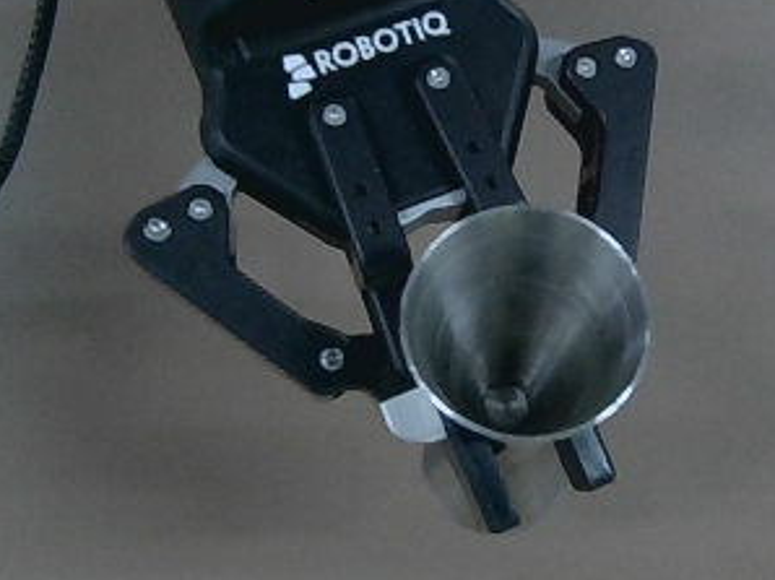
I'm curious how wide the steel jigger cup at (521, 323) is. I'd estimate 48 mm.
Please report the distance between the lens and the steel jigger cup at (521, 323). The depth is 265 mm.
